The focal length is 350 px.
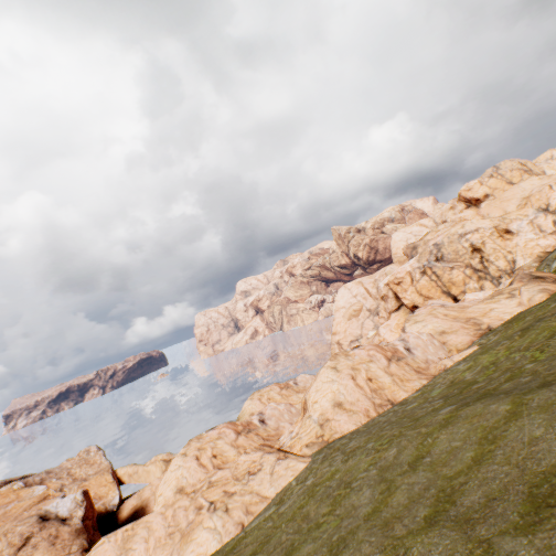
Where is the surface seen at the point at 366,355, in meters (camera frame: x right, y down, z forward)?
(8.45, 7.52, 34.43)

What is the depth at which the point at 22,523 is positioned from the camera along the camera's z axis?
32500 mm

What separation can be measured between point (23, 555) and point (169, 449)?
4785 cm

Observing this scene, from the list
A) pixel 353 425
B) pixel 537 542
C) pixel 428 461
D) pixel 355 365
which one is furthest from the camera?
pixel 355 365

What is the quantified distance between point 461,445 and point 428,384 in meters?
17.5

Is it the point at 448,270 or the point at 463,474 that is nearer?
the point at 463,474

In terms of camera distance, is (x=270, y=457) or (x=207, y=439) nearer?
(x=270, y=457)

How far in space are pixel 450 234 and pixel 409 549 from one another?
64.9 metres

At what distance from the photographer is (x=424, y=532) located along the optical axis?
1002cm

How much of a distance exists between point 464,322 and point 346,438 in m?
24.5

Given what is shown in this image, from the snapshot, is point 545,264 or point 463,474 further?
point 545,264

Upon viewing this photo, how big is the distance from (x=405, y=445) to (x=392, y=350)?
65.7ft

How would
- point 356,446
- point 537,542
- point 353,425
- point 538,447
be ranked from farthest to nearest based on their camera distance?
point 353,425 → point 356,446 → point 538,447 → point 537,542

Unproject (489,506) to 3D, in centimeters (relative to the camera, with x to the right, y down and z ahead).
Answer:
(548, 597, 948)

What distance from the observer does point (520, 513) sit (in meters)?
8.45

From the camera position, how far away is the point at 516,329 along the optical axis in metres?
31.5

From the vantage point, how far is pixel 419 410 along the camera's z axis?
72.3 feet

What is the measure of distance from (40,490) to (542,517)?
55813 millimetres

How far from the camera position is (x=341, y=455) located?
855 inches

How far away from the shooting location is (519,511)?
8.58 meters

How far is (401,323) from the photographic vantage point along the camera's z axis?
7289 centimetres

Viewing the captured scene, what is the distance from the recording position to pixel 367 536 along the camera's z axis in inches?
462

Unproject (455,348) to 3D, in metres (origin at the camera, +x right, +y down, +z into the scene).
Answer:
(19.07, 7.63, 39.15)
